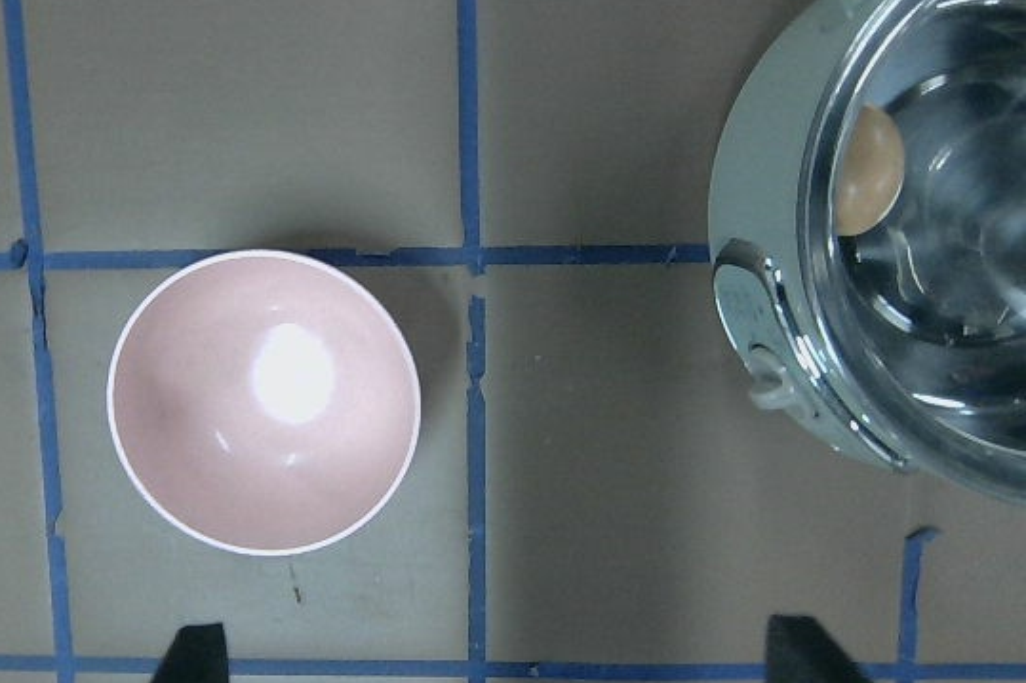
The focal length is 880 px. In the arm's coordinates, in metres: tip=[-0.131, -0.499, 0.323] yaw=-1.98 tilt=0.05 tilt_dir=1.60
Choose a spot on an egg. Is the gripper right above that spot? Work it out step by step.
Egg: at (870, 174)
Spot straight below the gripper: (472, 356)
Gap right in the image ≈ 0.177 m
Gap up in the image ≈ 0.093 m
Image right, in the arm's axes = (cos(yaw), sin(yaw)) = (cos(-1.98), sin(-1.98)) = (-0.398, -0.917)
Image up, in the arm's axes = (-sin(yaw), cos(yaw)) = (0.917, -0.398)
Move = gap right · image right + gap up · image up = 0.177 · (-0.398, -0.917) + 0.093 · (0.917, -0.398) = (0.015, -0.199) m
New position = tip + move = (-0.131, -0.499) + (0.015, -0.199) = (-0.116, -0.698) m
Distance to move = √(0.015² + (-0.199)²) = 0.200 m
Lined up (within 0.02 m)? 0.200 ≥ 0.02, so no
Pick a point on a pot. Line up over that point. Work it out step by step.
Pot: at (887, 381)
Spot straight below the gripper: (472, 356)
Gap right in the image ≈ 0.171 m
Gap up in the image ≈ 0.007 m, ignoring height (the point only appears below the landing spot because of the viewpoint)
Image right, in the arm's axes = (cos(yaw), sin(yaw)) = (cos(-1.98), sin(-1.98)) = (-0.398, -0.917)
Image up, in the arm's axes = (-sin(yaw), cos(yaw)) = (0.917, -0.398)
Move = gap right · image right + gap up · image up = 0.171 · (-0.398, -0.917) + 0.007 · (0.917, -0.398) = (-0.062, -0.160) m
New position = tip + move = (-0.131, -0.499) + (-0.062, -0.160) = (-0.193, -0.659) m
Distance to move = √((-0.062)² + (-0.160)²) = 0.172 m
Lined up to begin with (within 0.02 m)? 0.172 ≥ 0.02, so no
